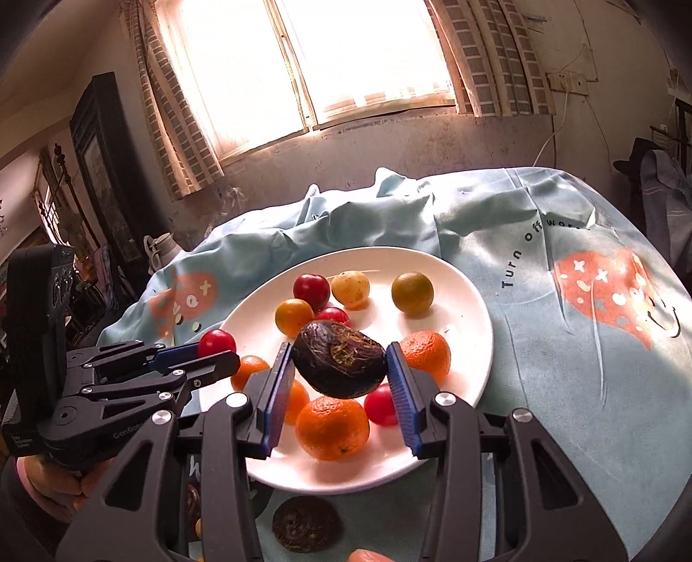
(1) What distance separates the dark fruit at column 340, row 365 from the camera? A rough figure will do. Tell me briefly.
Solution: Close to 11 cm.
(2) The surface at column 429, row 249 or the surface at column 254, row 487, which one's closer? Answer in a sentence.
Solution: The surface at column 254, row 487 is closer to the camera.
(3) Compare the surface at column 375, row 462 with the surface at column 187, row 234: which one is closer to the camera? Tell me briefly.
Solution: Should be the surface at column 375, row 462.
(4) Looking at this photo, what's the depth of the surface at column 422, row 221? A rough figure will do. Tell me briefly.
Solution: Estimated at 31 cm.
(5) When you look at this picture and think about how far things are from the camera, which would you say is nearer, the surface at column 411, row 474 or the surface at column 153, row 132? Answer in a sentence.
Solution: That's the surface at column 411, row 474.
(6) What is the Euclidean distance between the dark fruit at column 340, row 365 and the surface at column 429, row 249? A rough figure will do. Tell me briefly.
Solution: Estimated: 22 cm.
